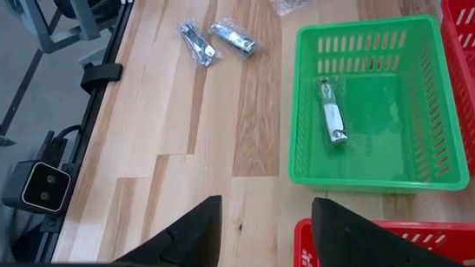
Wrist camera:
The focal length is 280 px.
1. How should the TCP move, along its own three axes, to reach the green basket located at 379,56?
12.3 cm right, then 5.2 cm up, then 18.9 cm forward
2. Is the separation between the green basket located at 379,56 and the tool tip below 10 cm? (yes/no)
No
